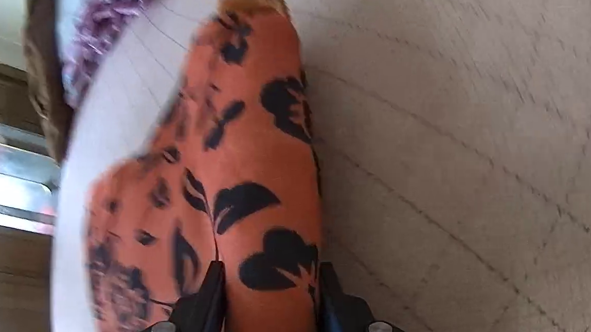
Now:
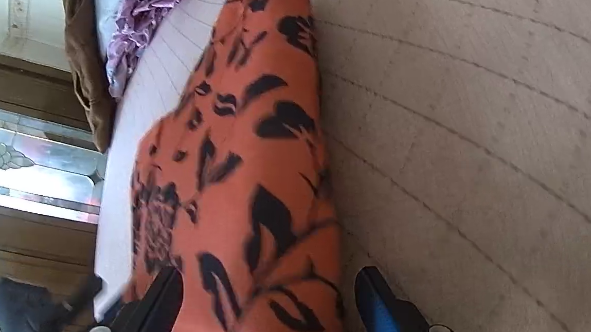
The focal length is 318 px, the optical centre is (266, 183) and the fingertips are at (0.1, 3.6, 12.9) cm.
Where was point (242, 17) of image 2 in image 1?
[218, 64]
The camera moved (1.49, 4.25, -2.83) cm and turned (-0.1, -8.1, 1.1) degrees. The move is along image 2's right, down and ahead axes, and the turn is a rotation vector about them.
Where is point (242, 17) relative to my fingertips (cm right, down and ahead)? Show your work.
In image 1: (218, 64)
Lens distortion: too large to triangulate
Depth by eye ~ 19.1 cm
Right of the camera ~ -1.6 cm
Down from the camera ~ -11.0 cm
Offset = (right, down, depth) - fingertips = (-1.6, -11.0, 19.1) - (0.1, 3.6, 12.9) = (-1.7, -14.6, 6.2) cm
Would closing now pinch that exact spot? no
